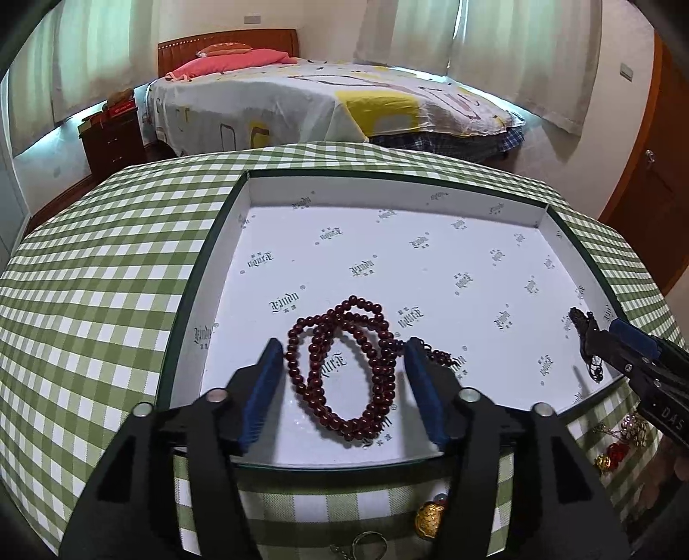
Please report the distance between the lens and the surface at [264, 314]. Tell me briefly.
Around 0.152 metres.
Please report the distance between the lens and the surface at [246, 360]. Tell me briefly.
Around 0.131 metres.
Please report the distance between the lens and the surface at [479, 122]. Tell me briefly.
Around 0.757 metres.
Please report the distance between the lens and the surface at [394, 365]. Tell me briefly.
Around 0.129 metres.
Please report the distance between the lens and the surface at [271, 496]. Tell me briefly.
Around 0.087 metres.
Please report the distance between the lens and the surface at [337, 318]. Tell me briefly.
Around 0.143 metres.
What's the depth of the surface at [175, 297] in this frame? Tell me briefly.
Around 0.155 metres.
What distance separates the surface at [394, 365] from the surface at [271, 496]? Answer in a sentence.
My estimate is 0.091 metres.
